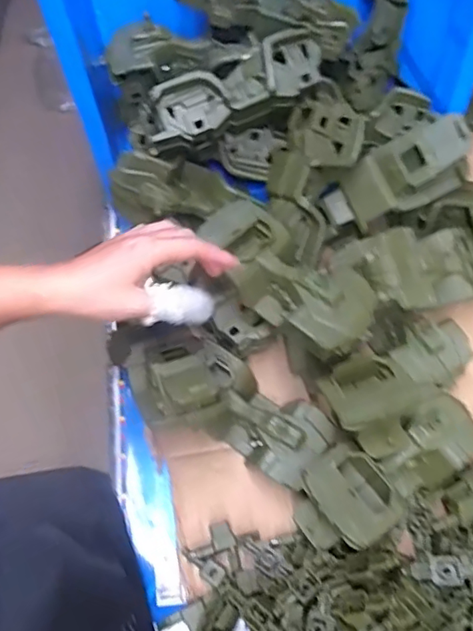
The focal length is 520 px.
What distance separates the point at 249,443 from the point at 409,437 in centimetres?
15.3

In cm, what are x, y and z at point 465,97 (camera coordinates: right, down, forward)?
(23.5, -22.3, 54.9)

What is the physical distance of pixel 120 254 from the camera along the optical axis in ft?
1.20

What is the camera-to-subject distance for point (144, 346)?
47.0 cm

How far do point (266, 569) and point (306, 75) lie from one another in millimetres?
469

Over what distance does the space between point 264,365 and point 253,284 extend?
116 mm

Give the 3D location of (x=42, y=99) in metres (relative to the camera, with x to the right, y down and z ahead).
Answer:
(-0.699, -0.774, 1.874)

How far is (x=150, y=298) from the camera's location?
1.197 feet

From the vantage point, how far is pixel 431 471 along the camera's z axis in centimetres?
47.1

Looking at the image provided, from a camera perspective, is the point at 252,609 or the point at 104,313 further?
the point at 252,609

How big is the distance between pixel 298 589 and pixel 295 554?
32 mm

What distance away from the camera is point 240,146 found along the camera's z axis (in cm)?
58.0

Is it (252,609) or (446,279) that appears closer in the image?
(252,609)

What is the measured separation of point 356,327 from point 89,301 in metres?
0.22

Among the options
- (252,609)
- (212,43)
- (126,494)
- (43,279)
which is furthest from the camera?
(212,43)

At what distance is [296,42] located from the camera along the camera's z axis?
0.52 meters

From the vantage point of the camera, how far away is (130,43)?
557mm

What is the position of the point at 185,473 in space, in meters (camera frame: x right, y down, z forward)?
(-0.052, 0.162, 0.517)

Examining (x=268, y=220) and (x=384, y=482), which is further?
(x=268, y=220)

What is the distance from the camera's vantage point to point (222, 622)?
1.440ft

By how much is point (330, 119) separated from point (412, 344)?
0.766ft

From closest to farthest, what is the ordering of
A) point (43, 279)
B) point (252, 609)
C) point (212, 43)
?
point (43, 279) < point (252, 609) < point (212, 43)

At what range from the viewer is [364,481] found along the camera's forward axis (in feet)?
1.50
